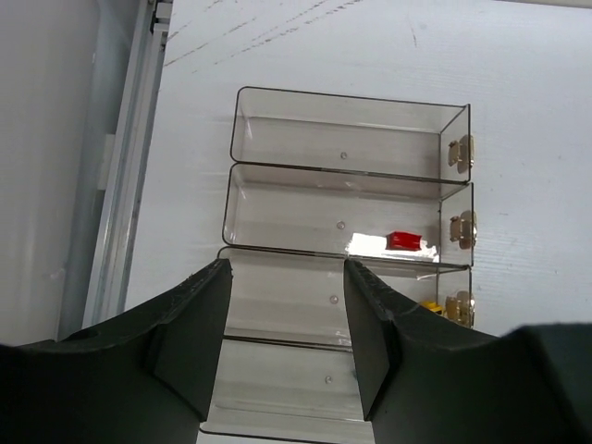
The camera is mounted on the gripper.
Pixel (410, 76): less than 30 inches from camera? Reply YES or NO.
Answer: YES
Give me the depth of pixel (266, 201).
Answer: I'd estimate 15 inches.
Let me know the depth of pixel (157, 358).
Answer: I'd say 3 inches.
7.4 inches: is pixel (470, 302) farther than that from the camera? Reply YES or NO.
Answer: YES
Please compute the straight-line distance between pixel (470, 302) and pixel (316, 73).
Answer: Somewhere around 12 inches.
